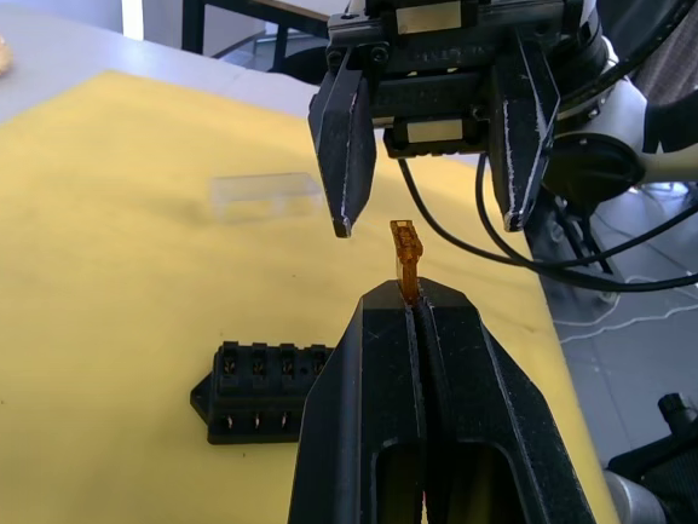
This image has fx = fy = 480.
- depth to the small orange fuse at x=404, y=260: 4 inches
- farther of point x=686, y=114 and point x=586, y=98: point x=686, y=114
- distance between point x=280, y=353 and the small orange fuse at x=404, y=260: 6 inches
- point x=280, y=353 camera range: 9 inches
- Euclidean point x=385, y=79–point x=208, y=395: 7 inches
